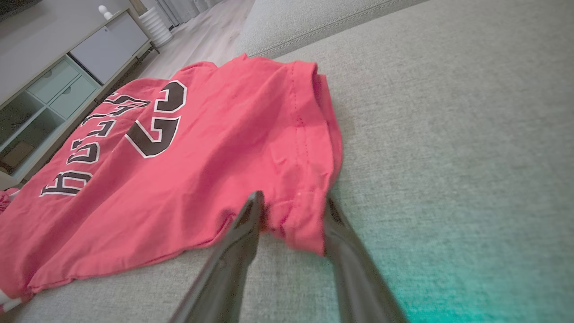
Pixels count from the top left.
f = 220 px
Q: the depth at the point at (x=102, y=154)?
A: 20.6 centimeters.
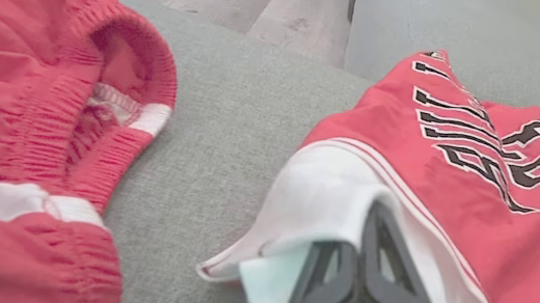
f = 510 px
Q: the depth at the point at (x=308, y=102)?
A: 32.1 centimeters.
